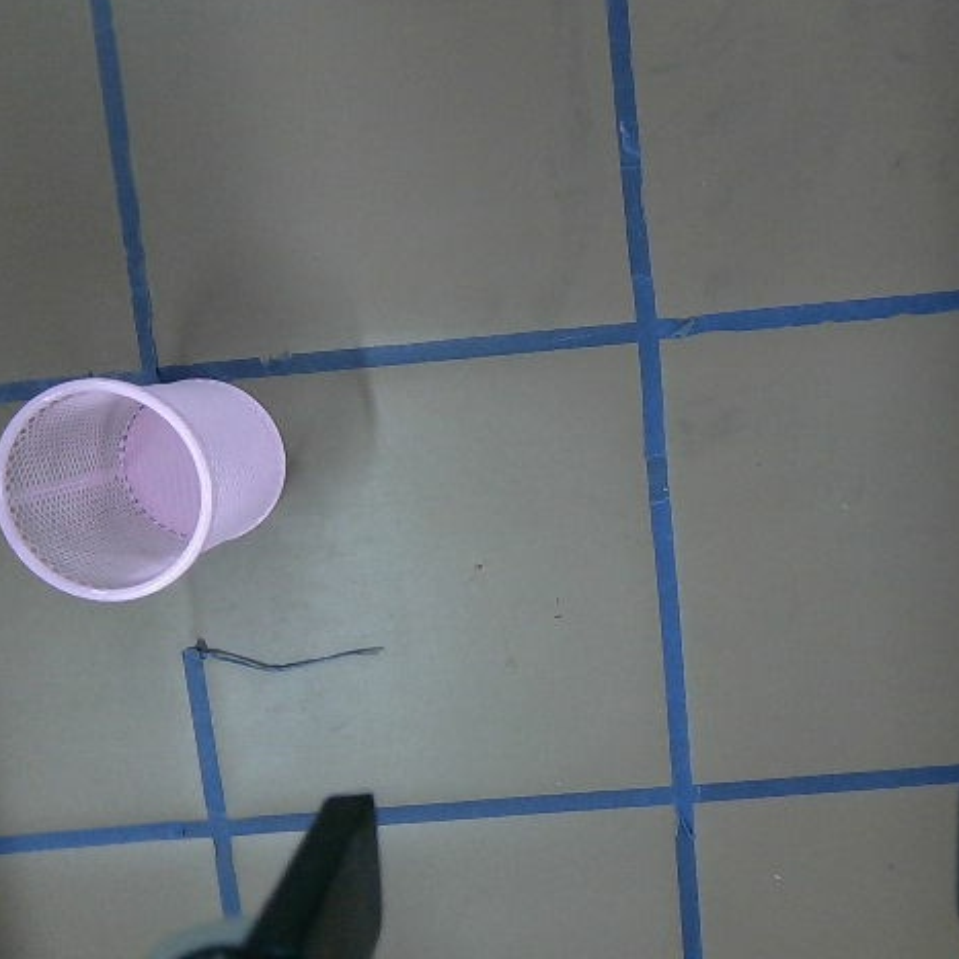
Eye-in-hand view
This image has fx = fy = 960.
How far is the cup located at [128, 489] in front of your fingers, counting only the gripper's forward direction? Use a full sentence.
Ignoring sideways offset, the cup located at [128, 489] is ahead of the fingertips along the gripper's pointing direction by 30.8 centimeters.
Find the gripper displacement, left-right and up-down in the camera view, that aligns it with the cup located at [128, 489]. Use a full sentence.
To face the cup located at [128, 489] head-on, the hand should translate 23.9 centimeters to the left and 1.2 centimeters up.
